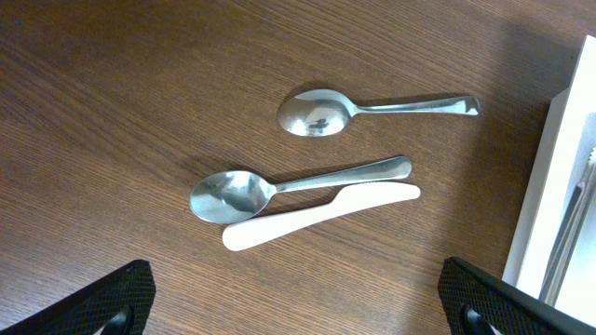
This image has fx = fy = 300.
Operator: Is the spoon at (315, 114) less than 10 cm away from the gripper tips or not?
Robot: No
